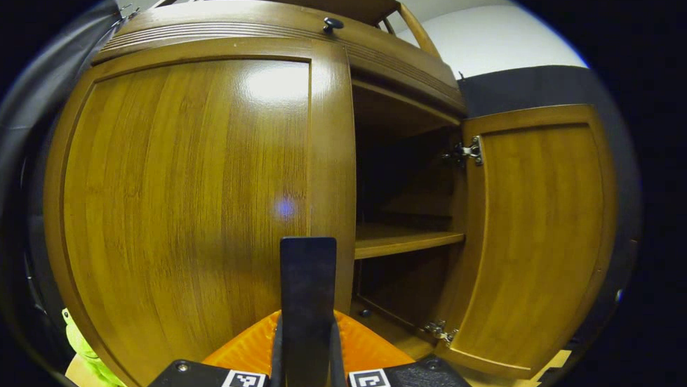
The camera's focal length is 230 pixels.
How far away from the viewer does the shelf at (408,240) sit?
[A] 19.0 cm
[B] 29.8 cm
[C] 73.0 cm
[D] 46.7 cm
B
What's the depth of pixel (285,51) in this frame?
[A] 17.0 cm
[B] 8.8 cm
A
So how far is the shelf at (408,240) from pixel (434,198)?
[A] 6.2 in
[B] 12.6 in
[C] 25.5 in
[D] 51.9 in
A
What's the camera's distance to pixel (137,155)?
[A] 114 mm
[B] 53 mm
A
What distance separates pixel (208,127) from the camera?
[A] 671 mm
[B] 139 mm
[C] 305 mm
B
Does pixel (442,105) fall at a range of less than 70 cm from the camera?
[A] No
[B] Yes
B
